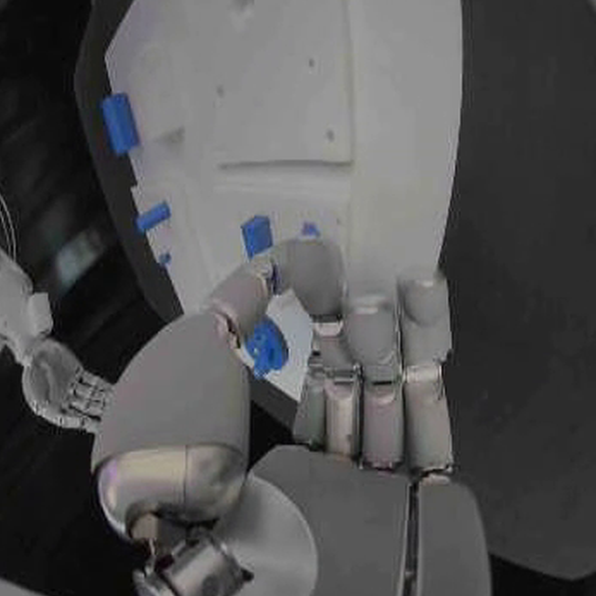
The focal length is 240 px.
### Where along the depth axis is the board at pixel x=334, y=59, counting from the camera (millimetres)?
85

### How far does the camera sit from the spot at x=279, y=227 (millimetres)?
151

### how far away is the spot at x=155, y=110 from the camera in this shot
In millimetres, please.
153

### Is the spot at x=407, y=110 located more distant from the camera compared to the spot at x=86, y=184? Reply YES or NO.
NO.

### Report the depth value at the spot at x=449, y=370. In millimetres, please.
135

